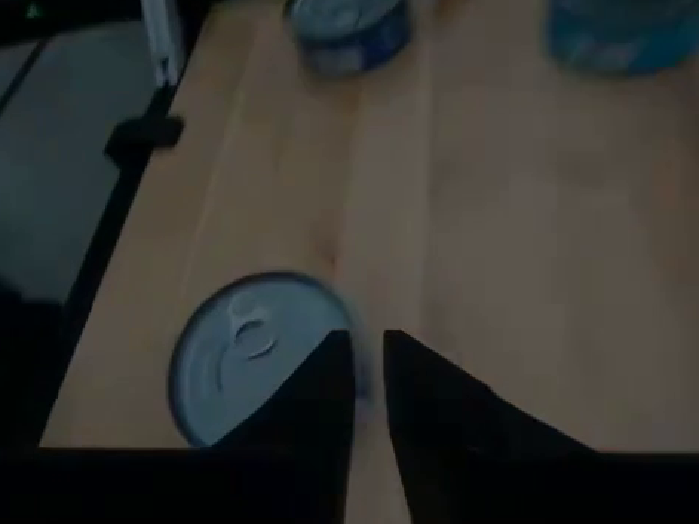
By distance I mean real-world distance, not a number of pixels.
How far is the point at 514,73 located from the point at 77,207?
0.309 meters

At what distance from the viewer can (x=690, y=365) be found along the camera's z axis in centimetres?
19.5

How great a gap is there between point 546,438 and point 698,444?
6.42 inches

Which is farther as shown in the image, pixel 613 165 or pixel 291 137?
pixel 291 137

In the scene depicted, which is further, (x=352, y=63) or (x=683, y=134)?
(x=352, y=63)

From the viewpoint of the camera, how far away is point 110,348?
0.265 metres

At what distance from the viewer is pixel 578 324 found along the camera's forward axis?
21.3cm

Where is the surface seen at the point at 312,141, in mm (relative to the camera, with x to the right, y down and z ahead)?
(-25, -78, 312)

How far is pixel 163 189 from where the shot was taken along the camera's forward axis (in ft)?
1.060

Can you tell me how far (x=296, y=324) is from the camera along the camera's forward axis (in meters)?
0.205

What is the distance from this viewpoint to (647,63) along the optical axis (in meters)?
0.269

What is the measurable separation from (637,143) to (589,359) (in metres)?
0.122

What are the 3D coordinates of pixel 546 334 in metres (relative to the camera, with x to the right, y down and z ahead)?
(0.085, 0.032, 0.214)

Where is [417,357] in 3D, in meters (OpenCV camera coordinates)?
(0.012, 0.017, 0.089)

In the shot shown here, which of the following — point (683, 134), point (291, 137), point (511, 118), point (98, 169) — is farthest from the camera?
point (98, 169)

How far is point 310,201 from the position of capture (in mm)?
285

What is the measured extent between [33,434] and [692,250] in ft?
1.089

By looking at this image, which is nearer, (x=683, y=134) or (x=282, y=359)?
(x=282, y=359)

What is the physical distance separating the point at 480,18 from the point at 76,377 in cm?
34.4

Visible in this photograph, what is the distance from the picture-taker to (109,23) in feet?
1.535

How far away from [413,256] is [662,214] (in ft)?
0.379

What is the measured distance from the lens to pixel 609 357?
8.00 inches

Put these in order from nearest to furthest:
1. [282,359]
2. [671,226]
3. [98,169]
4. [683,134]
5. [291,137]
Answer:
[282,359], [671,226], [683,134], [291,137], [98,169]
